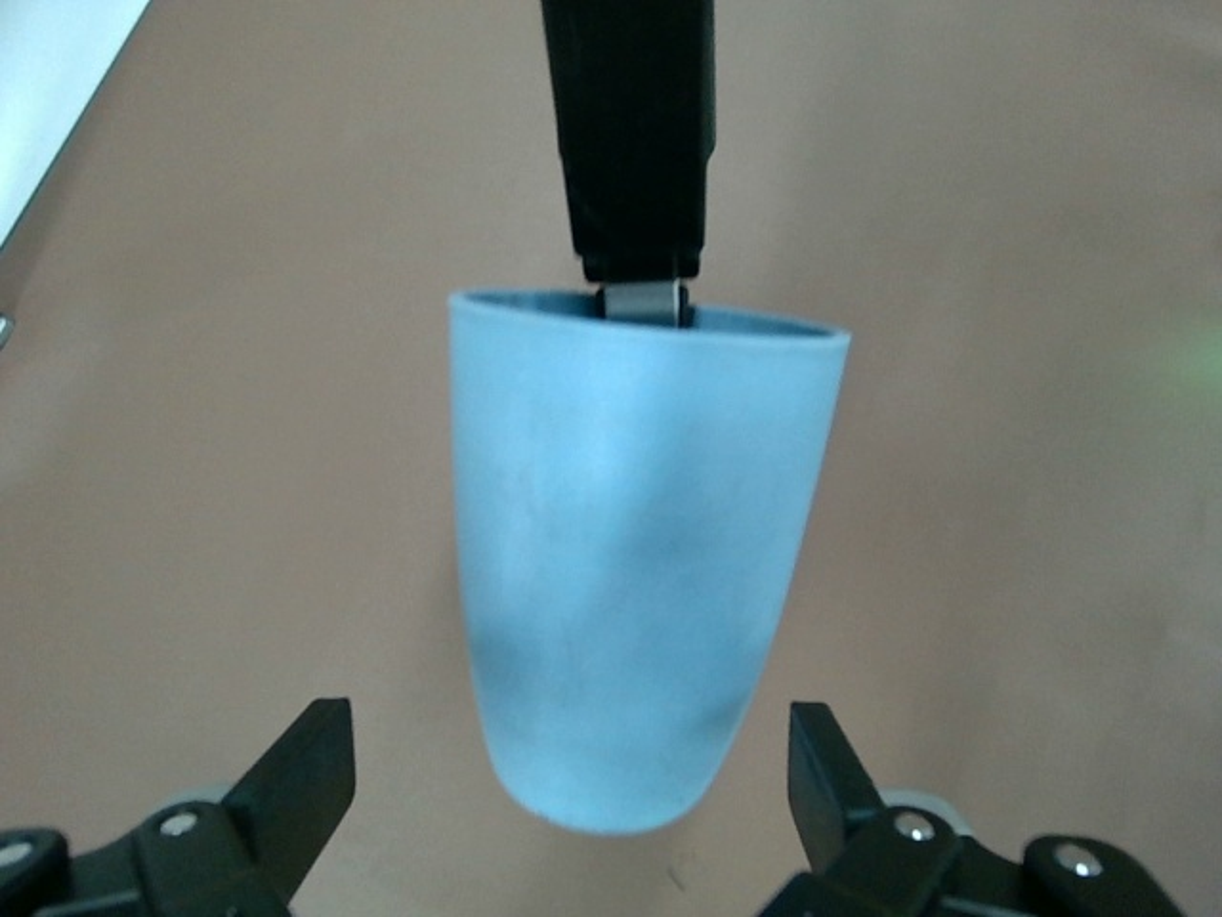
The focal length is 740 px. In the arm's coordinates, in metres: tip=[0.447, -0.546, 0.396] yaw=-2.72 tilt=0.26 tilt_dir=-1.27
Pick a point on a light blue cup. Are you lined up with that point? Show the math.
Light blue cup: pixel (638, 463)
Spot straight below the gripper: (570, 746)
Gap right in the picture ≈ 0.014 m
Gap up in the picture ≈ 0.055 m
Picture right, in the arm's axes = (cos(yaw), sin(yaw)) = (cos(-2.72), sin(-2.72)) = (-0.912, -0.409)
Picture up, in the arm's axes = (-sin(yaw), cos(yaw)) = (0.409, -0.912)
Move = gap right × picture right + gap up × picture up = 0.014 × (-0.912, -0.409) + 0.055 × (0.409, -0.912) = (0.010, -0.056) m
New position = tip + move = (0.447, -0.546) + (0.010, -0.056) = (0.457, -0.602) m
Length of the move = √(0.010² + (-0.056)²) = 0.057 m
Lined up (within 0.02 m)? 0.057 ≥ 0.02, so no
